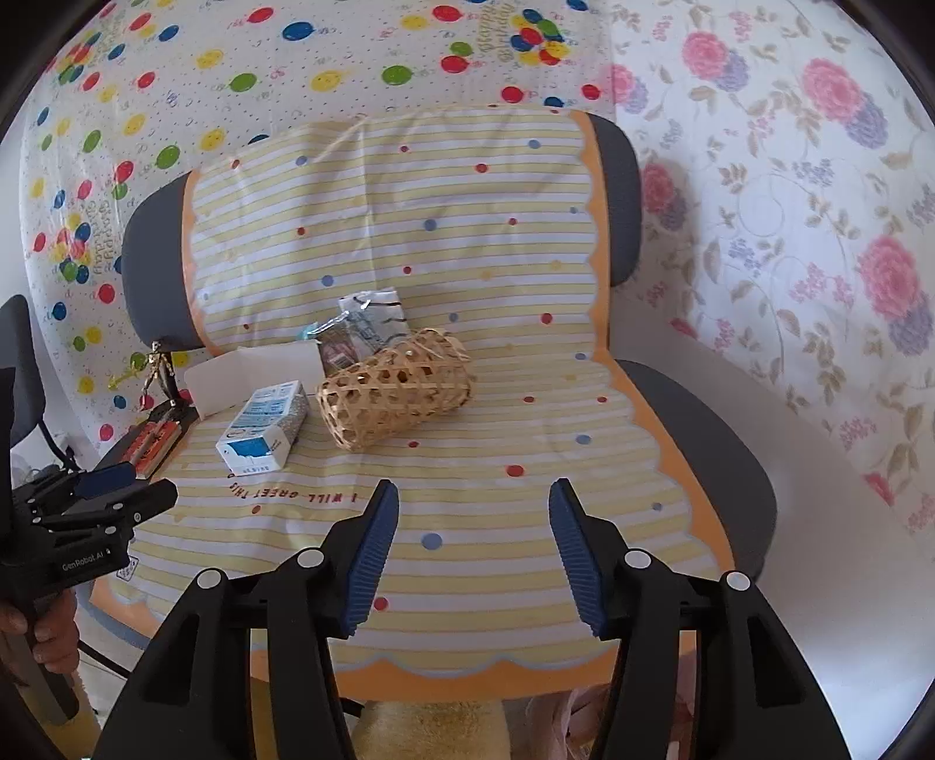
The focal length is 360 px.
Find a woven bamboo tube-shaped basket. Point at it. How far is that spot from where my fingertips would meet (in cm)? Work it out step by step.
Where the fingertips would meet: pixel (474, 498), depth ~ 12.9 cm
Woven bamboo tube-shaped basket: pixel (381, 397), depth ~ 29.6 cm
Forward = object depth - fingertip depth = 29.6 - 12.9 = 16.7 cm
Right of the fingertips ~ -7.7 cm
Down from the fingertips ~ -3.8 cm
Distance = sqrt(forward**2 + right**2 + down**2) = sqrt(16.7**2 + (-7.7)**2 + (-3.8)**2) = 18.8 cm
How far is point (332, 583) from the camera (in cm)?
7.0
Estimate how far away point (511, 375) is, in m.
0.44
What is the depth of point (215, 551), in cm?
22.4
